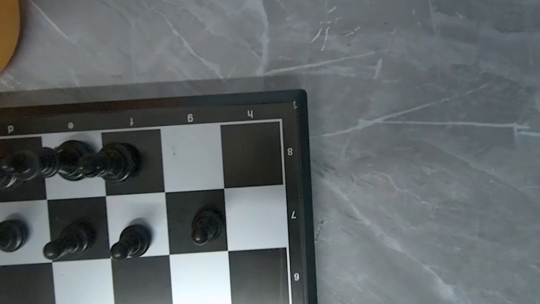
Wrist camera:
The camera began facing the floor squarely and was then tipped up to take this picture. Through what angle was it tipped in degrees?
1°

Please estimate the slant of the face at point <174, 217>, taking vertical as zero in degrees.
89°

